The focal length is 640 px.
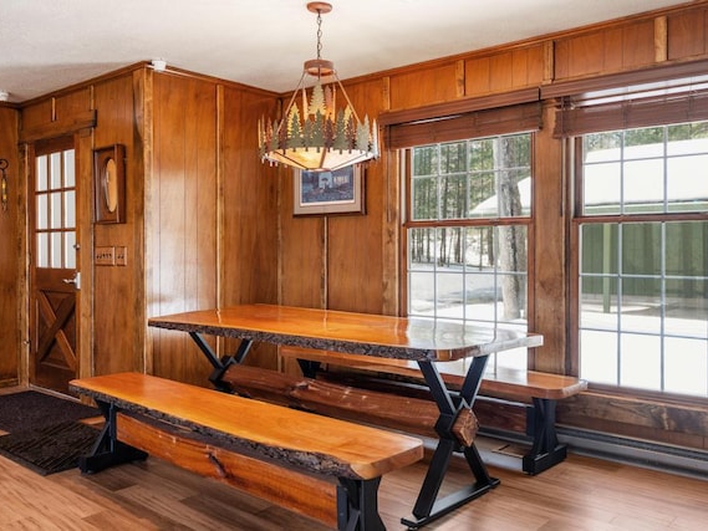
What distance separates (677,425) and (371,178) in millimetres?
2692

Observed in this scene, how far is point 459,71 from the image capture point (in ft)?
14.6

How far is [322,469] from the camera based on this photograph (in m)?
2.31

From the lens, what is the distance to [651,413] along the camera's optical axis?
366cm

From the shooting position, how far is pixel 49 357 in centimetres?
566

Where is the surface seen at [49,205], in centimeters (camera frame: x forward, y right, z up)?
(568, -268, 52)

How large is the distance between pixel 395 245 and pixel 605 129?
172cm

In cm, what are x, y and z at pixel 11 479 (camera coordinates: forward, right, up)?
(347, -184, -115)

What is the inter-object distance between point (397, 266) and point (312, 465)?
265 centimetres

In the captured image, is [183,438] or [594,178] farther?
[594,178]

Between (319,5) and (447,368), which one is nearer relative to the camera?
(319,5)

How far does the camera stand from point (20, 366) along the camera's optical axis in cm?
596

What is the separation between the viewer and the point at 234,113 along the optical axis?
17.4ft

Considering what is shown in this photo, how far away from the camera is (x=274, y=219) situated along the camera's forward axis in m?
5.64

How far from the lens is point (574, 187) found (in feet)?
13.1

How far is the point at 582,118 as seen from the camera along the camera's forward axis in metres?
3.87

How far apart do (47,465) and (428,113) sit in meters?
3.28

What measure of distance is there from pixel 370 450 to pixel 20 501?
1932 millimetres

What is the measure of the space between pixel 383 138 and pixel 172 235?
5.76 feet

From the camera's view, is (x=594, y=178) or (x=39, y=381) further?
(x=39, y=381)

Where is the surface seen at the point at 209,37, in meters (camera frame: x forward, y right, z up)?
(4.13, -0.92, 1.46)

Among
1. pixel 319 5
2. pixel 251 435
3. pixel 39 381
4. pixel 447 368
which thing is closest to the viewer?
pixel 251 435

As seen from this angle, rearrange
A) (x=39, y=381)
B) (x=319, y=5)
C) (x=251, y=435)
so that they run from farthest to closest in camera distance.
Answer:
1. (x=39, y=381)
2. (x=319, y=5)
3. (x=251, y=435)
